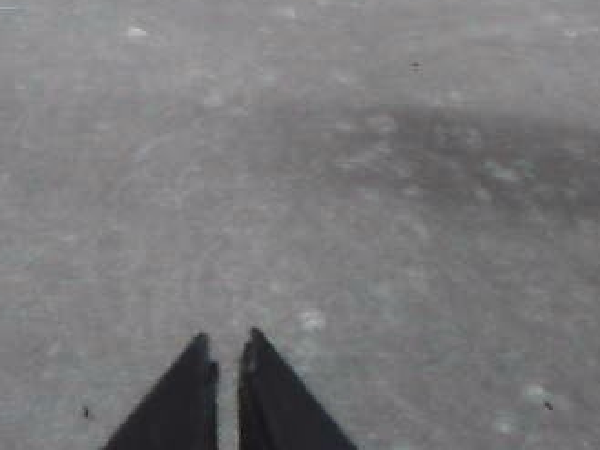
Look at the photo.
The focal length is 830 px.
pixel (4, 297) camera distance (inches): 11.1
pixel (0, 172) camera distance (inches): 13.3
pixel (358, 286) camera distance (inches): 12.6
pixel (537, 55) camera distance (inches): 20.5
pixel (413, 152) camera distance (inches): 16.0
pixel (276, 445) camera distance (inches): 3.7
